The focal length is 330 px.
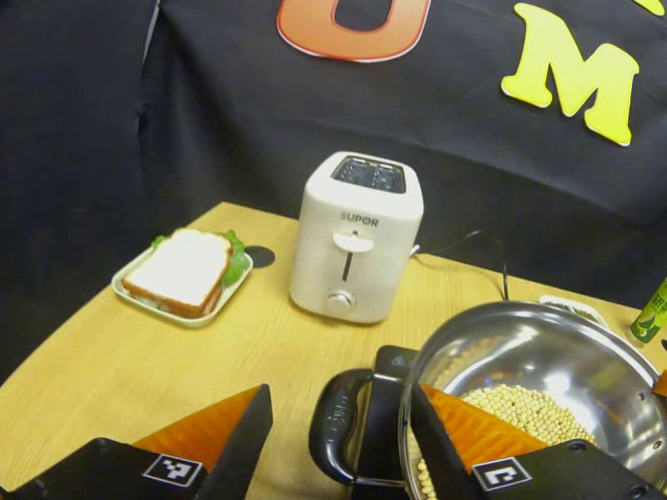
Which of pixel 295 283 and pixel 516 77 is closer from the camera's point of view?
pixel 295 283

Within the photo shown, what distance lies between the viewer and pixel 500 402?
19.9 centimetres

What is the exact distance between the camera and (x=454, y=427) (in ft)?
0.316

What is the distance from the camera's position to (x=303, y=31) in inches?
18.29

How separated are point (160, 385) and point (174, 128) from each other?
572 millimetres

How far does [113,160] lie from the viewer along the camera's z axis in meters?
0.523

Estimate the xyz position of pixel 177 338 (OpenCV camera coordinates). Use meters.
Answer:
(-0.160, 0.101, 0.286)

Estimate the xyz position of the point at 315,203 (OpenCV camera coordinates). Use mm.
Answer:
(-18, -52, 309)

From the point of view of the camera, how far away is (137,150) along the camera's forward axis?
0.557 m

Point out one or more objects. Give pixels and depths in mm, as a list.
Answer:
- pot (545, 372): 215 mm
- beans (526, 408): 192 mm

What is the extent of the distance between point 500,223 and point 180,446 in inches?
26.45

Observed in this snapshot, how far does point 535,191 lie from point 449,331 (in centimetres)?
53.4

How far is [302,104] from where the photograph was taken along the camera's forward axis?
0.538 metres

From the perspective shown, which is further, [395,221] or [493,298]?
[493,298]

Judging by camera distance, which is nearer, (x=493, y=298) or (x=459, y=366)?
(x=459, y=366)

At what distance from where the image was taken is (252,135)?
57.7 cm

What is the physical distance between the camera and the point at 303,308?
37.6 centimetres

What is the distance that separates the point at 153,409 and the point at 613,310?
830mm
